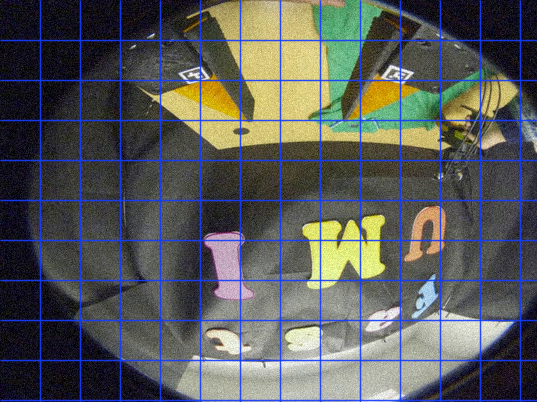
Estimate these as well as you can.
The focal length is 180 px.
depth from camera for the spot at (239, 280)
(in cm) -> 57.7 cm
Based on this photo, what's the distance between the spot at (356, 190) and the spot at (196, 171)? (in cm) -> 60.5 cm
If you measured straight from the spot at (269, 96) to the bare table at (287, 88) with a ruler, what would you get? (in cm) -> 5.2 cm
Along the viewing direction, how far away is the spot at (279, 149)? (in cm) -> 66.3 cm
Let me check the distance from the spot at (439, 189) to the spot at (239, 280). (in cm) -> 101.2 cm
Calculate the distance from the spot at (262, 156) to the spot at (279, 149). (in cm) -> 7.6 cm
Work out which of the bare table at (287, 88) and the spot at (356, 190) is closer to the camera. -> The bare table at (287, 88)
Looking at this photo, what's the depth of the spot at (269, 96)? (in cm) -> 35.2 cm
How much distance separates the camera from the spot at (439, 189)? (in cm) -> 57.5 cm
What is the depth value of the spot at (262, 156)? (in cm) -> 66.3 cm
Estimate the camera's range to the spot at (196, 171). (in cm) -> 63.3 cm
